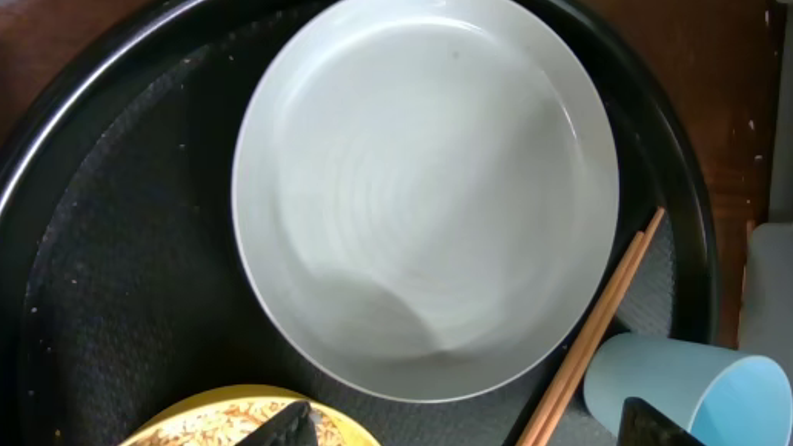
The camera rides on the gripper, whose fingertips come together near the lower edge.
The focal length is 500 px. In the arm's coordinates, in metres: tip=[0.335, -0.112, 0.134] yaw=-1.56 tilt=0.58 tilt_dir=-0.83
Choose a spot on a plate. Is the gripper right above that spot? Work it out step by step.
Plate: at (424, 180)
Where the gripper would land: (332, 303)
Gap right in the image ≈ 0.044 m
Gap up in the image ≈ 0.055 m
Image right, in the arm's axes = (cos(yaw), sin(yaw)) = (cos(-1.56), sin(-1.56)) = (0.011, -1.000)
Image up, in the arm's axes = (-sin(yaw), cos(yaw)) = (1.000, 0.011)
Move = gap right × image right + gap up × image up = 0.044 × (0.011, -1.000) + 0.055 × (1.000, 0.011) = (0.055, -0.043) m
Target = tip + move = (0.335, -0.112) + (0.055, -0.043) = (0.390, -0.155) m
Distance to move = √(0.055² + (-0.043)²) = 0.070 m
Lined up (within 0.02 m)? 0.070 ≥ 0.02, so no
